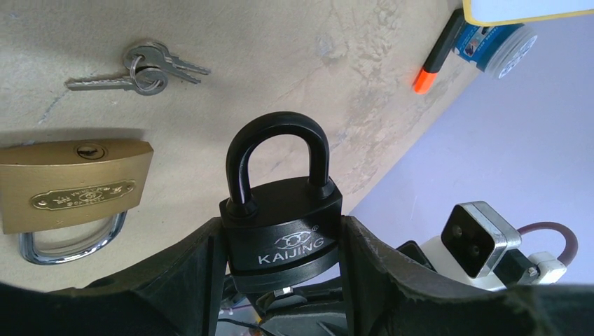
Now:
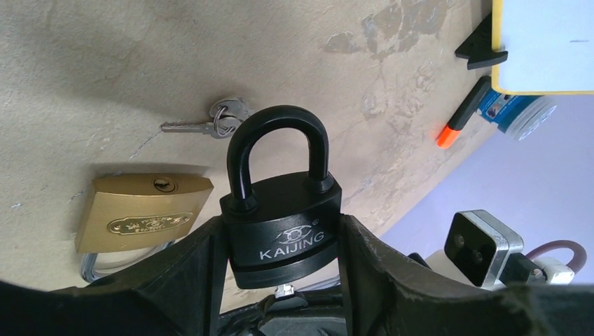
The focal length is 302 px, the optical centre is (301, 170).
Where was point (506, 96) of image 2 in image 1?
[483, 30]
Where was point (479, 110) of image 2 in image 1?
[456, 49]
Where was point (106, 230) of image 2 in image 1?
[30, 207]
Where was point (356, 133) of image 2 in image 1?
[317, 81]
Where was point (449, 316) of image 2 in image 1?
on the gripper
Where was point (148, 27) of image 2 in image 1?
out of view
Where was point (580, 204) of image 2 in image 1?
[564, 141]
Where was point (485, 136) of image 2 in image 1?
[469, 77]
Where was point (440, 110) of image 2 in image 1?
[413, 51]
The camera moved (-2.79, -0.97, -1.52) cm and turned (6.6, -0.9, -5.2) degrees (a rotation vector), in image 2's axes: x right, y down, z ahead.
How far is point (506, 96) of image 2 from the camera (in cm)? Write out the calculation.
In image 1: (483, 30)
Lens distortion: small
Without the rotation = (483, 30) rotated by (-6.6, 0.9, 5.2) degrees = (492, 86)
Shift in x = 492 - 506 = -14 px
Pixels from centre = 492 - 301 = 191 px
Depth = (focal length × move right - pixels from centre × move ahead) / shift = (302 × (-2.79) - 191 × (-1.52)) / (-14) = (-842.58 - (-290.32)) / (-14) = -552.26 / (-14) = 39.4 cm
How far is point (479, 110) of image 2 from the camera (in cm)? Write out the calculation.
In image 1: (456, 49)
Lens distortion: small
Without the rotation = (456, 49) rotated by (-6.6, 0.9, 5.2) degrees = (465, 101)
Shift in x = 465 - 479 = -14 px
Pixels from centre = 465 - 301 = 164 px
Depth = (focal length × move right - pixels from centre × move ahead) / shift = (302 × (-2.79) - 164 × (-1.52)) / (-14) = (-842.58 - (-249.28)) / (-14) = -593.3 / (-14) = 42.4 cm
